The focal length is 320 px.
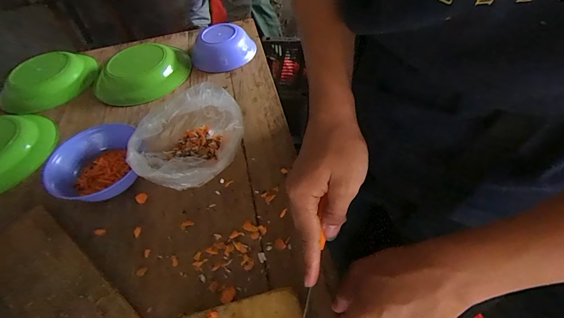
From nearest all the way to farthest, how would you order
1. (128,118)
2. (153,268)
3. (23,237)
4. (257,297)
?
(257,297), (153,268), (23,237), (128,118)

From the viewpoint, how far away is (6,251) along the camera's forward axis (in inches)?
17.03

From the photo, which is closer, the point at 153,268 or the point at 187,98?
the point at 153,268

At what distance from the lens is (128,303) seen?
38.0 cm

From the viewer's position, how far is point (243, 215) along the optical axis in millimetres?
448

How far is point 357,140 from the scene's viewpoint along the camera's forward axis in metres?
0.29

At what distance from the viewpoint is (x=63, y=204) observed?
483 mm

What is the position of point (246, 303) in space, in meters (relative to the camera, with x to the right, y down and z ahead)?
(-0.040, 0.162, 0.355)

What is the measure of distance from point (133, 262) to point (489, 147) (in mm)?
437

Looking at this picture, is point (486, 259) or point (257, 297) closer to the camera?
point (486, 259)

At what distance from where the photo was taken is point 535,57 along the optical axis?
0.20m

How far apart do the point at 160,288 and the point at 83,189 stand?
0.22 metres

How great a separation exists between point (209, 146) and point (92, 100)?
0.34m

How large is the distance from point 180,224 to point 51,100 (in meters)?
0.45

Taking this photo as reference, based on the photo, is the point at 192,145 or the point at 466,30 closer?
the point at 466,30

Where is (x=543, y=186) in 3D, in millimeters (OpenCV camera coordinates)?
(239, 25, 290)

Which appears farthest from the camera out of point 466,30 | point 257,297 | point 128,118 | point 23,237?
point 128,118

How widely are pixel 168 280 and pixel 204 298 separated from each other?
57 millimetres

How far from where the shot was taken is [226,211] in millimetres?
458

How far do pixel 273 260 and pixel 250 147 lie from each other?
0.20m

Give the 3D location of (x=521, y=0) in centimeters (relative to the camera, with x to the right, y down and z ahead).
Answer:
(13.2, -8.7, 17.4)

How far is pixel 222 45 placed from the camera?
2.239 feet

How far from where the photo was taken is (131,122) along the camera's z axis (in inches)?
23.48
